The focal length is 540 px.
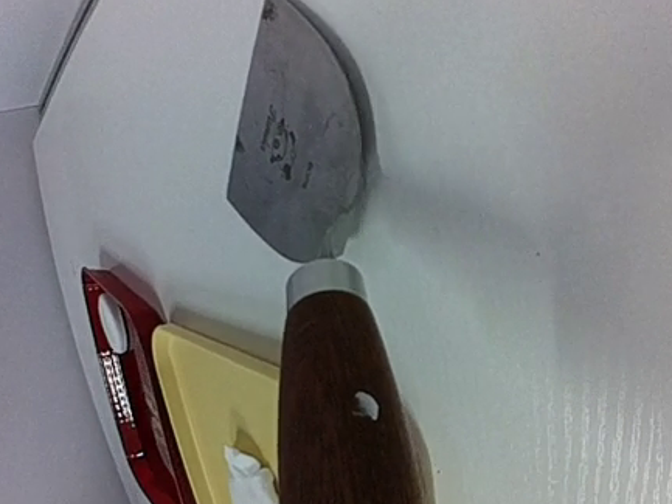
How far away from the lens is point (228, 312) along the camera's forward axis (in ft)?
0.827

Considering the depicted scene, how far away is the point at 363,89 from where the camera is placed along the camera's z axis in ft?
0.486

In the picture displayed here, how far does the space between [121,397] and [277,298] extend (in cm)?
35.3

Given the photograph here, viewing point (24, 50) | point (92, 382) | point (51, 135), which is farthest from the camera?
point (92, 382)

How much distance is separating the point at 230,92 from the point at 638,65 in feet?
0.519

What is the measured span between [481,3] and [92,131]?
1.193ft

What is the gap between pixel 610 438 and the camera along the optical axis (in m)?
0.107

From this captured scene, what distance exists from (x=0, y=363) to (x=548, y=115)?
2.627 ft

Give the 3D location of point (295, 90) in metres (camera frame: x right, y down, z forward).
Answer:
(-0.014, -0.054, 0.173)

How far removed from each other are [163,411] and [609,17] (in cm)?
38.1

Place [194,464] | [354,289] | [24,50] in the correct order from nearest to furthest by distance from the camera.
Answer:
[354,289]
[194,464]
[24,50]

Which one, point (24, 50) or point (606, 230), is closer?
point (606, 230)

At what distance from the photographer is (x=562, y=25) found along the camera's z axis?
0.097 meters

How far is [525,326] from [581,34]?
2.68 inches

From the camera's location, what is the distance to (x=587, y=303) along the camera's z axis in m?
0.107

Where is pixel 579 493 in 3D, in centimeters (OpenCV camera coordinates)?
(6.1, 6.1, 11.6)

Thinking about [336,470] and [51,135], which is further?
[51,135]

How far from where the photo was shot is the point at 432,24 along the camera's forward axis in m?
0.124

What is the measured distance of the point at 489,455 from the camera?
139 mm

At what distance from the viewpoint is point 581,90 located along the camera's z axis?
98 millimetres

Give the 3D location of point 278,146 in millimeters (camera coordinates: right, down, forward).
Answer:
(-20, -37, 187)

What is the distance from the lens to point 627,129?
9.2cm
